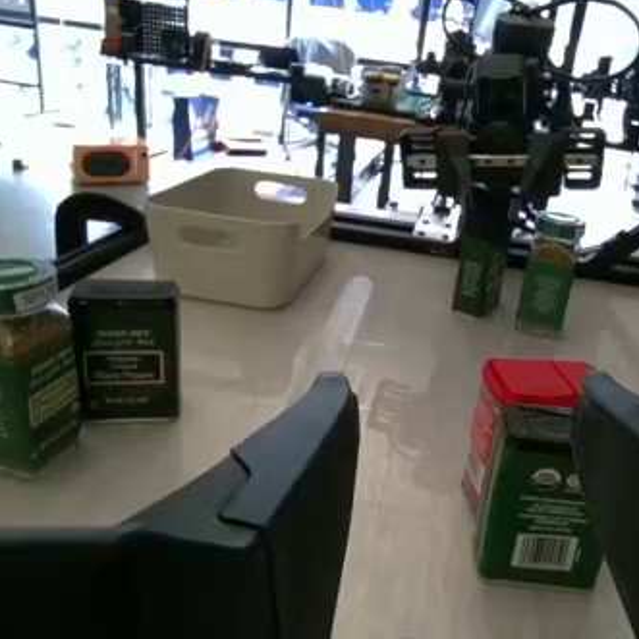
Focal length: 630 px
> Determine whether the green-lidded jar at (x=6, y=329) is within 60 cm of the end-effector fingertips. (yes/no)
yes
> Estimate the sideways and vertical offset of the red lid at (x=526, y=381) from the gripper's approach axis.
right 5.1 cm, down 9.5 cm
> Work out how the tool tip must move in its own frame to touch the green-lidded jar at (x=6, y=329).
left 22.5 cm, down 7.3 cm, forward 20.9 cm
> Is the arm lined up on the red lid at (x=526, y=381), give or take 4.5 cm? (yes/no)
no
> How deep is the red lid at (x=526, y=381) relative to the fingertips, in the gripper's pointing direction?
19.3 cm
